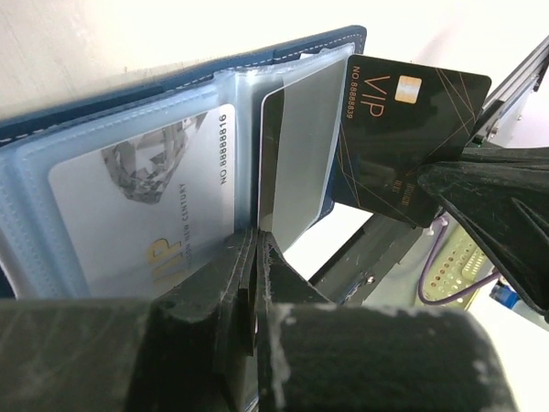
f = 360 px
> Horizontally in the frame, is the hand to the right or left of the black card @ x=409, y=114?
Left.
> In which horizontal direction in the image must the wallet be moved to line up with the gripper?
Right.
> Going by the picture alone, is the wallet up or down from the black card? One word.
Down.
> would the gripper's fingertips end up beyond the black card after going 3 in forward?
Yes.
